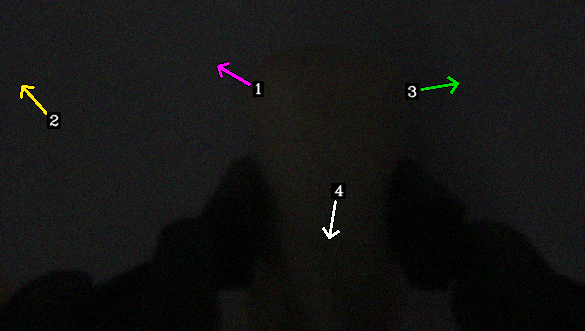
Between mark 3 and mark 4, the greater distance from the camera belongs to mark 3.
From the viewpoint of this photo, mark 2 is 15.4 centimeters away.
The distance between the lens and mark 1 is 15.3 centimeters.
